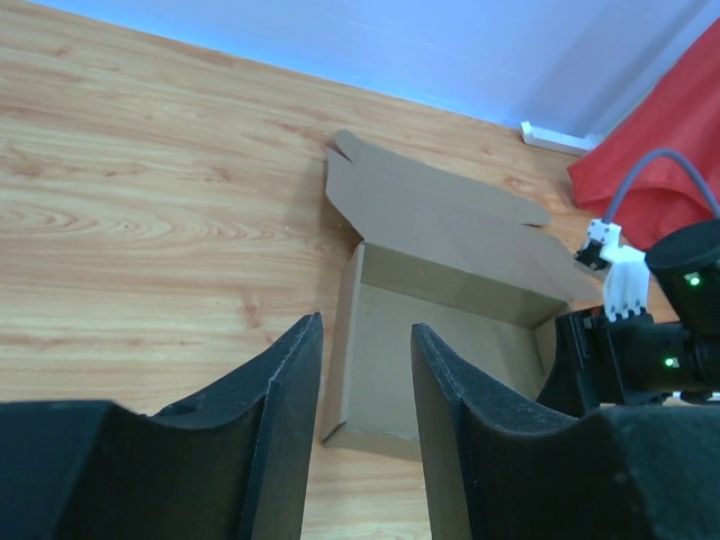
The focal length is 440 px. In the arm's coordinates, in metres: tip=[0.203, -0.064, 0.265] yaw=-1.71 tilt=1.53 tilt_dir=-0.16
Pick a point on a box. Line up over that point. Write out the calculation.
Box: pixel (451, 258)
Spot straight below the gripper: (249, 481)
Gap right in the picture ≈ 0.178 m
Gap up in the picture ≈ 0.244 m
Picture right, in the arm's axes = (cos(yaw), sin(yaw)) = (cos(-1.71), sin(-1.71)) = (-0.139, -0.990)
Picture up, in the arm's axes = (-sin(yaw), cos(yaw)) = (0.990, -0.139)
Move = gap right · picture right + gap up · picture up = 0.178 · (-0.139, -0.990) + 0.244 · (0.990, -0.139) = (0.217, -0.210) m
Goal = tip + move = (0.203, -0.064) + (0.217, -0.210) = (0.420, -0.274) m
Length of the move = √(0.217² + (-0.210)²) = 0.302 m
Lined up before the move (within 0.02 m)? 0.302 ≥ 0.02, so no
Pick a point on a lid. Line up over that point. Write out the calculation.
Lid: pixel (423, 218)
Spot straight below the gripper: (249, 481)
Gap right in the picture ≈ 0.155 m
Gap up in the picture ≈ 0.314 m
Picture right, in the arm's axes = (cos(yaw), sin(yaw)) = (cos(-1.71), sin(-1.71)) = (-0.139, -0.990)
Picture up, in the arm's axes = (-sin(yaw), cos(yaw)) = (0.990, -0.139)
Move = gap right · picture right + gap up · picture up = 0.155 · (-0.139, -0.990) + 0.314 · (0.990, -0.139) = (0.289, -0.197) m
Goal = tip + move = (0.203, -0.064) + (0.289, -0.197) = (0.492, -0.261) m
Length of the move = √(0.289² + (-0.197)²) = 0.350 m
Lined up before the move (within 0.02 m)? 0.350 ≥ 0.02, so no
